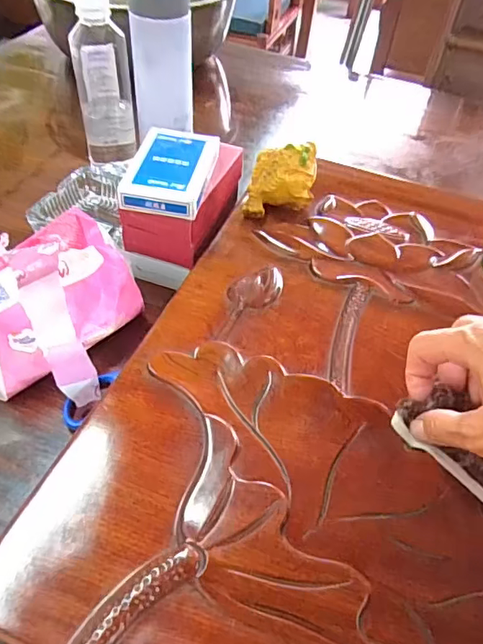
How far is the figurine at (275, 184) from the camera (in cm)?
45.5
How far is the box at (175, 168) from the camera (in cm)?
42.7
